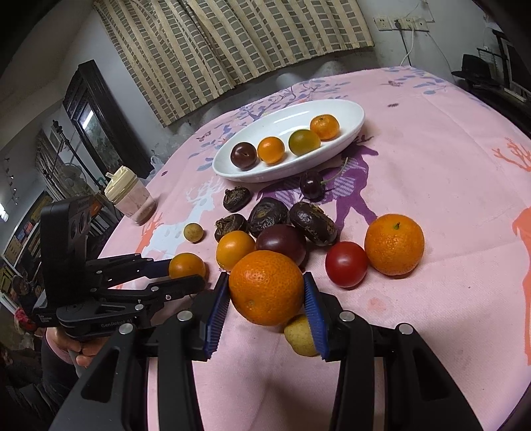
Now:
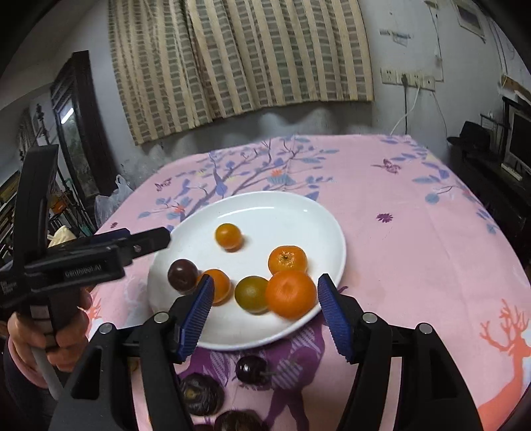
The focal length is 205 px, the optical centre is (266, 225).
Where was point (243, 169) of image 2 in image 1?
[274, 106]
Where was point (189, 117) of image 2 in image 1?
[212, 88]
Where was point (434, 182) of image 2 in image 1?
[431, 85]
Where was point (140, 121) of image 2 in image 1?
[164, 105]
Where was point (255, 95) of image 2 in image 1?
[267, 60]
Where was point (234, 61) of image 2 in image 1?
[241, 34]
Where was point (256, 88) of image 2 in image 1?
[267, 53]
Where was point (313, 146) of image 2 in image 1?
[328, 83]
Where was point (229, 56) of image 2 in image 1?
[236, 30]
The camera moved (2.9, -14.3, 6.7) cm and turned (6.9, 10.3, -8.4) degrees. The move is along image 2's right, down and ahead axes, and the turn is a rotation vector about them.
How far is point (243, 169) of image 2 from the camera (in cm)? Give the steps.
In image 1: (274, 106)
Lens distortion: too large to triangulate
Depth by eye ~ 49.6 cm
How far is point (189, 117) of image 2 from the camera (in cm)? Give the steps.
In image 1: (212, 88)
Lens distortion: too large to triangulate
Depth by eye ~ 87.8 cm
